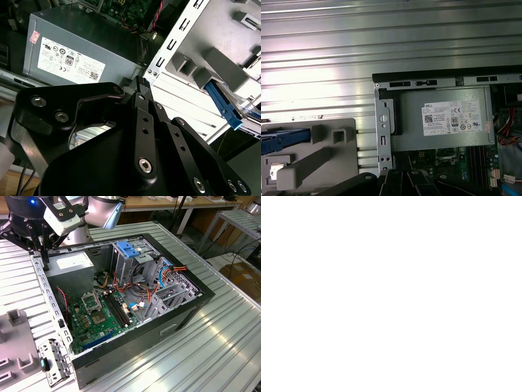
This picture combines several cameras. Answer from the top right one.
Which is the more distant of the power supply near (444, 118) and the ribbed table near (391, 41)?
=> The ribbed table
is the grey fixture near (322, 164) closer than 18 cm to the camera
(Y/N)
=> N
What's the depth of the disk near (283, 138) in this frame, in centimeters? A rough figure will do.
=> Approx. 25 cm
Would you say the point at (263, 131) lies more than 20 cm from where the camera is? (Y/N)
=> Y
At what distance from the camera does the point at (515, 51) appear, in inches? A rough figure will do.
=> Approx. 15 in
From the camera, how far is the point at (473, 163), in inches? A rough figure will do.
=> Approx. 14 in
